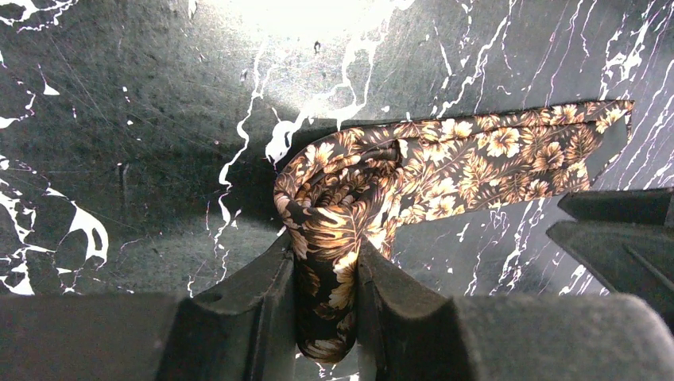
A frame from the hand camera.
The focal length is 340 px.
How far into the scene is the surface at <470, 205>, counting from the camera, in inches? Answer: 9.0 inches.
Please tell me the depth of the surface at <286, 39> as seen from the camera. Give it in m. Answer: 0.140 meters.
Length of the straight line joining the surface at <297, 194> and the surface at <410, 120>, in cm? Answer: 8.5 centimeters.
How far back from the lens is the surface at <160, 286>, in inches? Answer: 6.5 inches.
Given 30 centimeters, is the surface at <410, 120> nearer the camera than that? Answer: Yes.
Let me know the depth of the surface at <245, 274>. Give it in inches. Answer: 3.6 inches.
